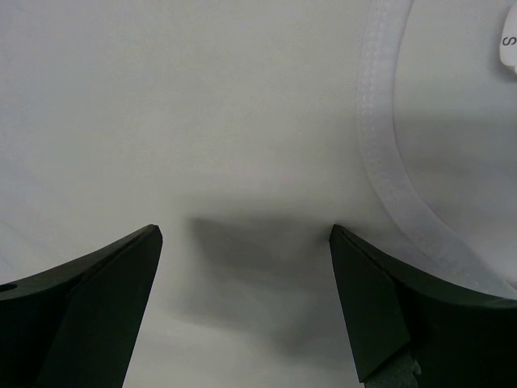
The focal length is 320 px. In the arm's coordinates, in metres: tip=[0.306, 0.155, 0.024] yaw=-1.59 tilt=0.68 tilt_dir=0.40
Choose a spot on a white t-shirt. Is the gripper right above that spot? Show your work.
White t-shirt: pixel (246, 125)
Where the gripper would land: (254, 224)
Gap right in the image ≈ -0.004 m
Gap up in the image ≈ 0.049 m
Image right, in the arm's axes = (cos(yaw), sin(yaw)) = (cos(-1.59), sin(-1.59)) = (-0.019, -1.000)
Image up, in the arm's axes = (-sin(yaw), cos(yaw)) = (1.000, -0.019)
Move = gap right × image right + gap up × image up = -0.004 × (-0.019, -1.000) + 0.049 × (1.000, -0.019) = (0.049, 0.003) m
Target = tip + move = (0.306, 0.155) + (0.049, 0.003) = (0.355, 0.158) m
Distance to move = √(0.049² + 0.003²) = 0.049 m
Lined up (within 0.02 m)? 0.049 ≥ 0.02, so no
